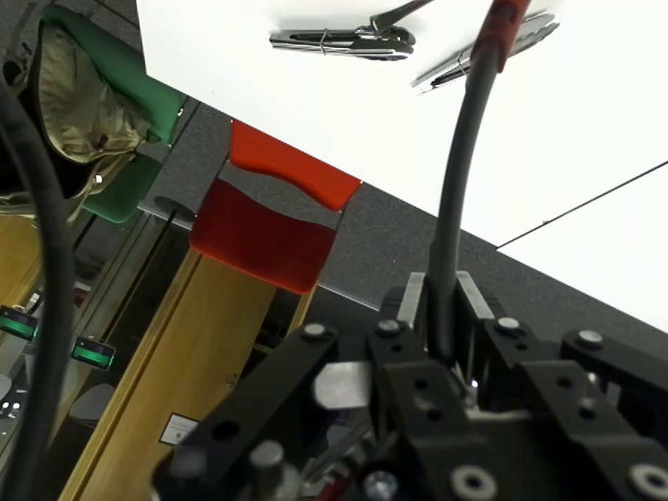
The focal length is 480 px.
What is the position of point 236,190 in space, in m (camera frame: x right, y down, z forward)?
(-0.358, -0.221, 1.759)

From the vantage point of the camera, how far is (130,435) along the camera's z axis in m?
3.570

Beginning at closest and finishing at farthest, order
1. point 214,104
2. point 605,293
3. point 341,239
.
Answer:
point 214,104 → point 605,293 → point 341,239

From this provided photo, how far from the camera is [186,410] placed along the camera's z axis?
12.975 feet

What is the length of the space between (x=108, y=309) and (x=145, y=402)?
29.73 inches

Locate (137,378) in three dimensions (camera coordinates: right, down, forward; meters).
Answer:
(-1.451, 0.945, 3.563)

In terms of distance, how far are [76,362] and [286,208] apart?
1943mm

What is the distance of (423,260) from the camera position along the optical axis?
9.617ft

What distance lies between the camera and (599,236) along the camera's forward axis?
817mm

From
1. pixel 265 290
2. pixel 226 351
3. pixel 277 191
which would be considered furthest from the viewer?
pixel 265 290

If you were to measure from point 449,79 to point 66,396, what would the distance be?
370.2cm

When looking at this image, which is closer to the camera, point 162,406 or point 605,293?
point 605,293

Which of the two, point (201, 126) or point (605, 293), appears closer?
point (605, 293)

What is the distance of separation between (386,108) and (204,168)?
2.383 metres

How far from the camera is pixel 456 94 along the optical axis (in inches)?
25.47

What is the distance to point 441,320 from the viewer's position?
6.13 inches

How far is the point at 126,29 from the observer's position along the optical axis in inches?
73.35

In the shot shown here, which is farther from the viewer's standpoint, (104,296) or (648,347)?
(104,296)

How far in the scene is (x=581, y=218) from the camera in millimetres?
791

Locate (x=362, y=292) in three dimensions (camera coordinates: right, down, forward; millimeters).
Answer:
(236, 341, 3848)

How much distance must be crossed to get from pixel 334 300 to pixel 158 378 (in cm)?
154.7

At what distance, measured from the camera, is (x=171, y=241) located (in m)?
4.000

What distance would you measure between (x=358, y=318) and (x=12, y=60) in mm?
3321
